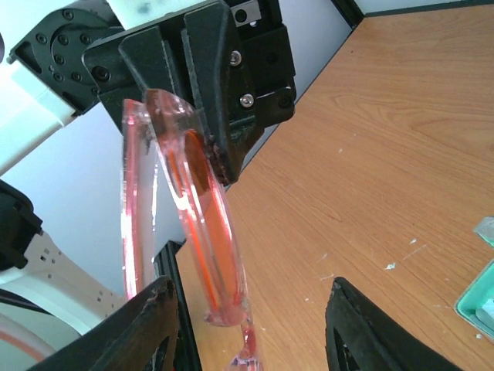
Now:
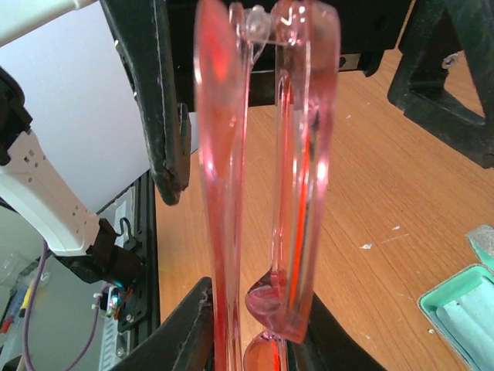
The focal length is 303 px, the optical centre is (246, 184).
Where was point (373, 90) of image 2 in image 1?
[355, 122]
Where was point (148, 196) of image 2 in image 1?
[171, 269]
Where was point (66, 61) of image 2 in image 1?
[78, 161]
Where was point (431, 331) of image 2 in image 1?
[478, 336]
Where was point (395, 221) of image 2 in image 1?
[410, 235]
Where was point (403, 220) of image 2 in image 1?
[417, 233]
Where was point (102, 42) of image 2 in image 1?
[106, 137]
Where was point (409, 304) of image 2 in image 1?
[448, 314]
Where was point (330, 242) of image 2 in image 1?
[355, 270]
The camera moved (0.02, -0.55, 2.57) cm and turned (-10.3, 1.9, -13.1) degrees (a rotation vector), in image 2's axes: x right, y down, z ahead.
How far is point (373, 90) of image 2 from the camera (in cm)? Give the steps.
In image 1: (355, 122)
Lens distortion: small
With the camera's turn undone = (355, 122) rotated by (10.3, -1.9, 13.1) degrees = (367, 91)
Parallax in x = 367 − 373 = -6 px, too small to triangulate
Estimated depth ≈ 47.1 cm
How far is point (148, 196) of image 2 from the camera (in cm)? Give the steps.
In image 1: (171, 269)
Lens distortion: small
With the camera's turn undone = (171, 269) rotated by (10.3, -1.9, 13.1) degrees = (152, 194)
Parallax in x = 152 − 148 = 4 px, too small to triangulate
Estimated depth ≈ 70.8 cm
